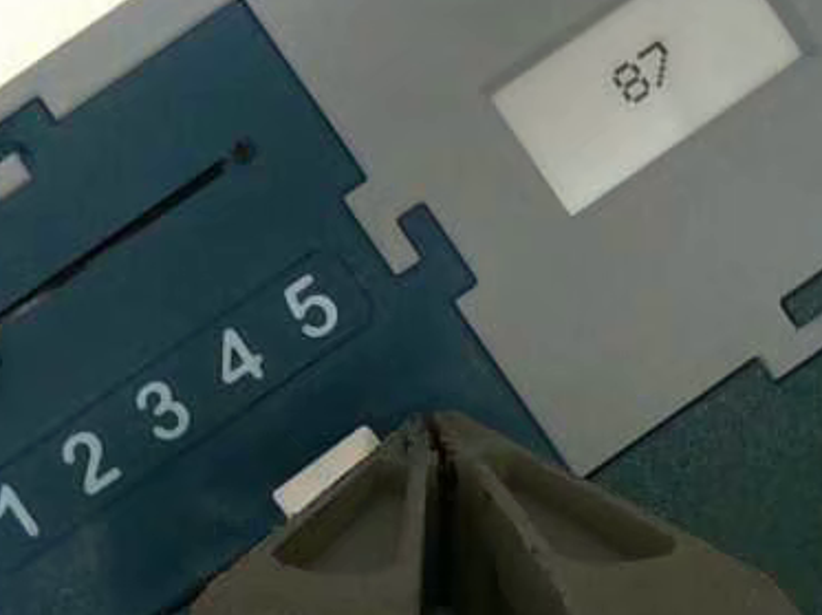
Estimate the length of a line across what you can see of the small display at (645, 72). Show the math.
Physical size: about 2.4 cm
Opposite edges: (607, 17), (688, 135)
Size in pixels = sqrt((688 - 607)^2 + (135 - 17)^2) = 143 px
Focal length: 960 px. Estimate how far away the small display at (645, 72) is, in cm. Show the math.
Depth = focal length * physical size / size in pixels = 960 * 2.4 / 143 = 16.1 cm
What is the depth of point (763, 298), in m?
0.161
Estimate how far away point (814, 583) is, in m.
0.160
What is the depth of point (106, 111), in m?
0.159
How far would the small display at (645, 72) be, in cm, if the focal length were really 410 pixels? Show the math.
Depth = focal length * physical size / size in pixels = 410 * 2.4 / 143 = 6.9 cm
